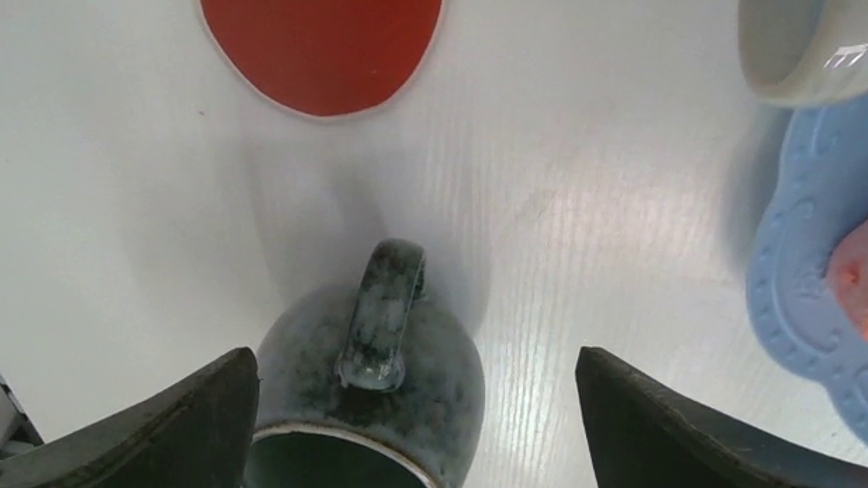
> Would moving the white mug rightward in the camera view bring it horizontally closer to the red disc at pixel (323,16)?
No.
> Suppose the white mug stays put and the red disc is blown away from it. Would the red disc drift to the right in the photo?
No.
> If the camera's view of one object were obstructed by the other after lining them up, which would be getting obstructed, the red disc or the white mug?
The red disc.
